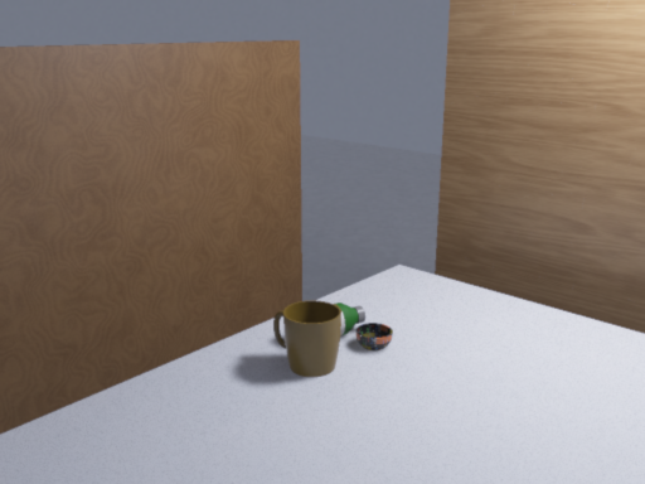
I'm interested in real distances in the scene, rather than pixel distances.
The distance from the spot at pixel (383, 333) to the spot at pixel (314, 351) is 178 millimeters.
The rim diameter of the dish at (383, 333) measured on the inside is 55 millimeters.
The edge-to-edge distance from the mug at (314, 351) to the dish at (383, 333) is 52 millimeters.
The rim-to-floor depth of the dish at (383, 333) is 22 millimeters.
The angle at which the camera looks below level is 18°.
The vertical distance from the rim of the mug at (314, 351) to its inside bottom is 89 millimeters.
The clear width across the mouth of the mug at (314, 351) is 82 millimeters.
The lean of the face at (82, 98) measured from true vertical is 0°.
